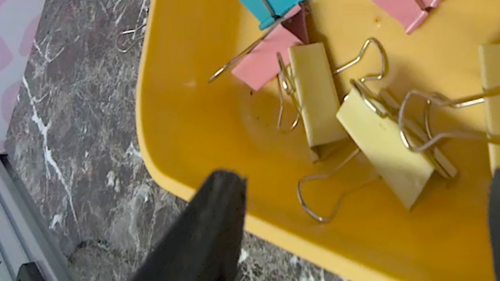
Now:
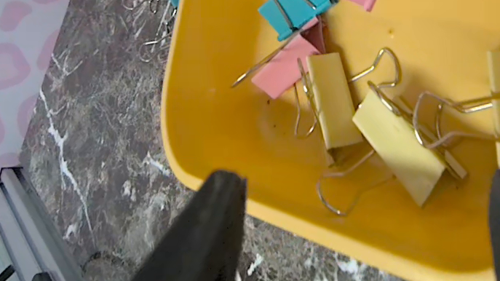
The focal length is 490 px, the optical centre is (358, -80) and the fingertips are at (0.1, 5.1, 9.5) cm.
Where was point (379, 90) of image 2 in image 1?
[363, 87]
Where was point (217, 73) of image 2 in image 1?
[195, 65]
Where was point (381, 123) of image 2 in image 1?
[366, 121]
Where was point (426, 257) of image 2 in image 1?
[412, 274]
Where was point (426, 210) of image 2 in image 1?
[415, 213]
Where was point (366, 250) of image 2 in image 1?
[349, 265]
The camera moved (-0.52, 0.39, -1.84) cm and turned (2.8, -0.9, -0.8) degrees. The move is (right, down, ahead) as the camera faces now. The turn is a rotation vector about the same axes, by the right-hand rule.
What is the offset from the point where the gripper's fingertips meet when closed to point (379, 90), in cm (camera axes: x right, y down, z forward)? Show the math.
In image 1: (363, 87)
Lens distortion: small
Without the rotation = (363, 87) rotated by (-2.8, 0.9, 0.8) degrees = (368, 114)
Disparity in y = 114 - 90 = 24 px
Pixels from centre = 114 - (-80) = 194 px
Depth = (focal length × move down - pixels from centre × move ahead) / disparity = (490 × 0.39 - 194 × (-1.84)) / 24 = (191.1 - (-356.96)) / 24 = 548.06 / 24 = 22.8 cm
Right of the camera ≈ 1.0 cm
Down from the camera ≈ 7.4 cm
From the fingertips = (right, down, depth) - fingertips = (1.0, 7.4, 22.8) - (0.1, 5.1, 9.5) = (0.9, 2.3, 13.3) cm
Between the fingers? no
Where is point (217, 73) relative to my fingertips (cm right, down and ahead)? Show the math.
In image 1: (195, 65)
Lens distortion: small
Without the rotation = (195, 65) rotated by (-2.8, 0.9, 0.8) degrees = (199, 88)
Disparity in x = 199 - 217 = -18 px
Pixels from centre = 199 - 358 = -159 px
Depth = (focal length × move right - pixels from centre × move ahead) / disparity = (490 × (-0.52) - (-159) × (-1.84)) / (-18) = (-254.8 - 292.56) / (-18) = -547.36 / (-18) = 30.4 cm
Right of the camera ≈ -8.7 cm
Down from the camera ≈ 8.9 cm
From the fingertips = (right, down, depth) - fingertips = (-8.7, 8.9, 30.4) - (0.1, 5.1, 9.5) = (-8.8, 3.8, 20.9) cm
Between the fingers? no
